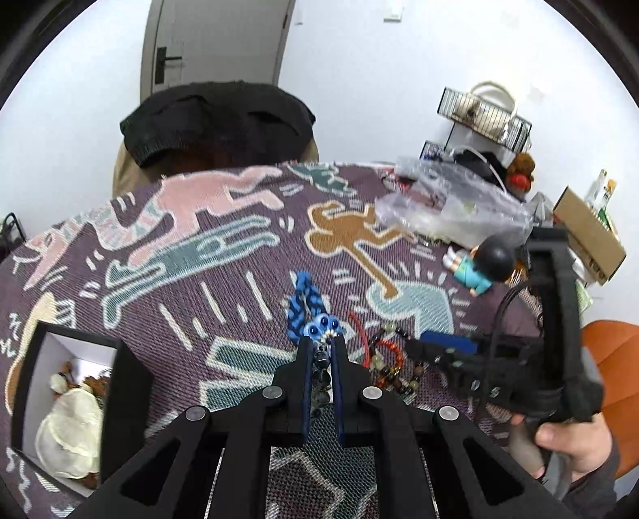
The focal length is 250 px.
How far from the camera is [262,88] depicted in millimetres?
528

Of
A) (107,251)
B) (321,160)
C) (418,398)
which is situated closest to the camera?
(418,398)

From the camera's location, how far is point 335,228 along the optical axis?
1.130ft

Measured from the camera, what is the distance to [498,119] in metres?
0.48

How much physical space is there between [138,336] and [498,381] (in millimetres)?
281

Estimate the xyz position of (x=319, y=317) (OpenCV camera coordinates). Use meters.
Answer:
(0.000, 0.048, 0.201)

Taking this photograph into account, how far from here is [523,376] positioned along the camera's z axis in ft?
0.34

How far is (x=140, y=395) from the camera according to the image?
0.407 feet

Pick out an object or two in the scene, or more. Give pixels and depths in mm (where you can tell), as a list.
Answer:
- blue flower ornament [318, 327]: 197 mm
- dark bead strand [320, 364]
- open black box [127, 387]: 109 mm
- dark garment [217, 115]: 473 mm
- bead bracelet [393, 364]

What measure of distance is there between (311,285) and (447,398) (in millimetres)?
173

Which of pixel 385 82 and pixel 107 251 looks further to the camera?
pixel 385 82

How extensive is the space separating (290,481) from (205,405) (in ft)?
0.28

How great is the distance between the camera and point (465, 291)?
11.89 inches

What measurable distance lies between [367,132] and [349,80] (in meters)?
0.29

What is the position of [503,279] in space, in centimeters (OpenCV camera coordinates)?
(24.3, 2.2, 26.4)

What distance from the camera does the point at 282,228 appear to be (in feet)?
1.05

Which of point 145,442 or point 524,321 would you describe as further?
point 524,321

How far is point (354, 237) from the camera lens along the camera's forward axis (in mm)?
337
